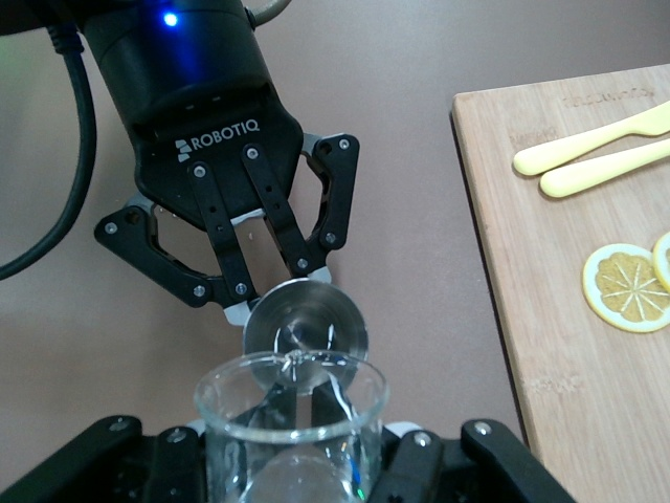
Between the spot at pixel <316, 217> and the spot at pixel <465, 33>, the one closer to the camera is the spot at pixel <316, 217>.
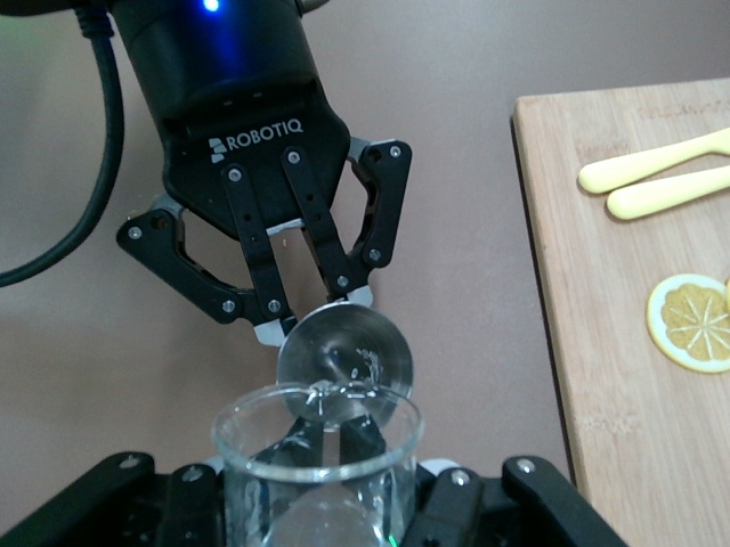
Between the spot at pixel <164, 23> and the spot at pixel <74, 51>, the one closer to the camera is the spot at pixel <164, 23>.
